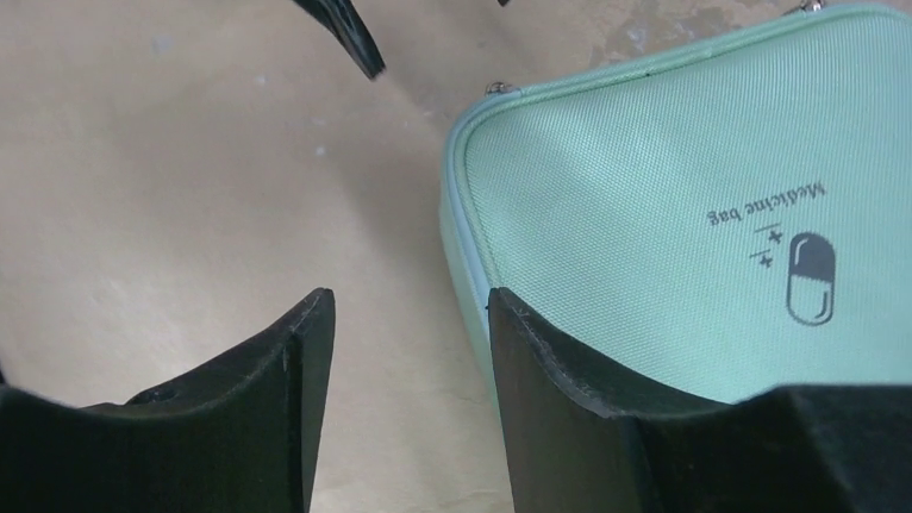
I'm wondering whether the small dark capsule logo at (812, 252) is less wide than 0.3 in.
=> nope
